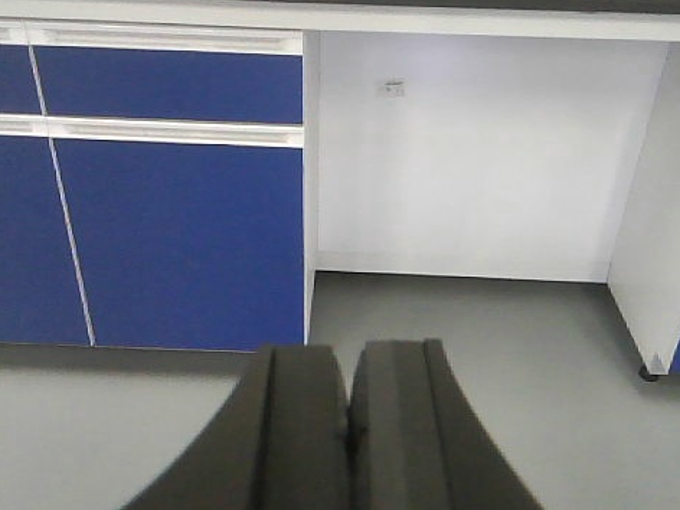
<question>Would pixel (404, 399) be farther from the viewpoint than pixel (10, 58)?</question>
<answer>No</answer>
<question>Range to pixel (71, 356)? A rough figure will do. Spell it out.</question>
<answer>One hundred thirty-nine centimetres</answer>
<question>What distance separates pixel (346, 260) from the camera? A rough figure will do. Spell it out.</question>
<answer>One hundred sixty-one centimetres</answer>
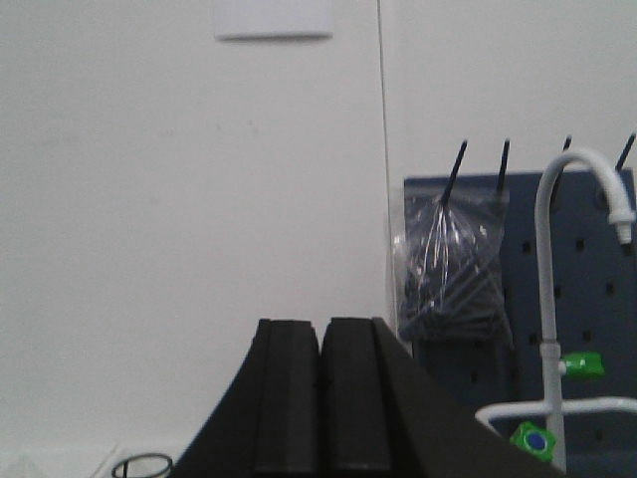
<question>Would pixel (605, 173) be farther from the viewpoint than pixel (510, 458)?</question>
<answer>Yes</answer>
<question>Range to pixel (132, 283)? A rough figure will do. Spell it out.</question>
<answer>Eighty-four centimetres</answer>
<question>What distance separates pixel (105, 325) from the camera? A rough figure will do. Spell it out.</question>
<answer>Eighty-three centimetres</answer>
